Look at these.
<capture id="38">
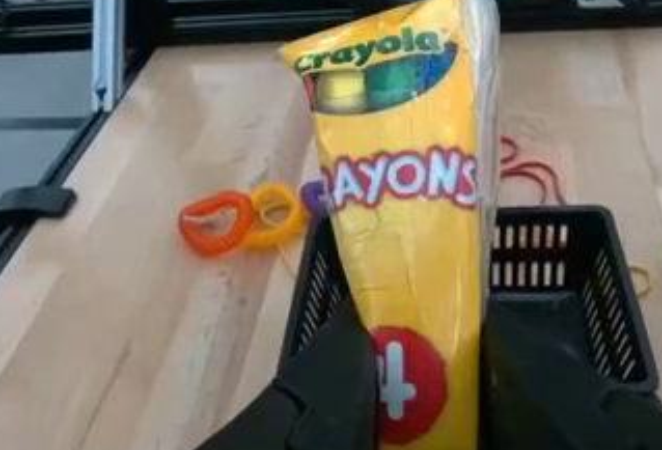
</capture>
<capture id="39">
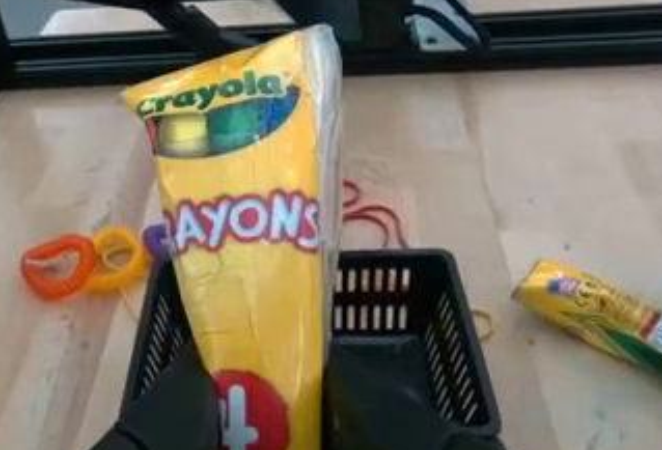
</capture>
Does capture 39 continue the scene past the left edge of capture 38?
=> No.
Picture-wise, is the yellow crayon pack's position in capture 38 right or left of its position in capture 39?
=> Right.
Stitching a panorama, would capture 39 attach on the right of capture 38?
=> Yes.
